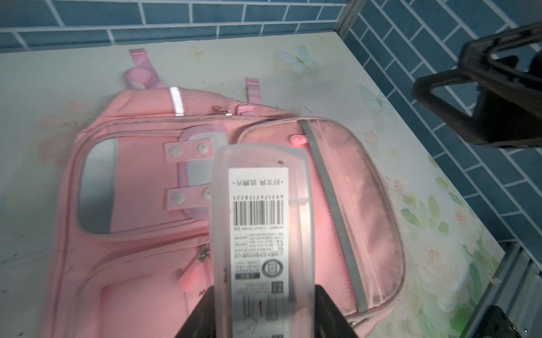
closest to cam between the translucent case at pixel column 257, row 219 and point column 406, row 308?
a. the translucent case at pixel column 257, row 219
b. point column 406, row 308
a
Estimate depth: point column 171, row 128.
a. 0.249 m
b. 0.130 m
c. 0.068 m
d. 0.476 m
a
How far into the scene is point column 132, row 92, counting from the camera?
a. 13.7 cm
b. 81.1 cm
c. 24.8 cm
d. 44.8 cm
c
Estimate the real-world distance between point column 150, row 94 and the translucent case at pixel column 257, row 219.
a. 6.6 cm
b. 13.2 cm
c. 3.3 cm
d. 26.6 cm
d
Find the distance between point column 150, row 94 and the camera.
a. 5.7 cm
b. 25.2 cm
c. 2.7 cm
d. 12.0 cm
b
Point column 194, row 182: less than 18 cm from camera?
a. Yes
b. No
b
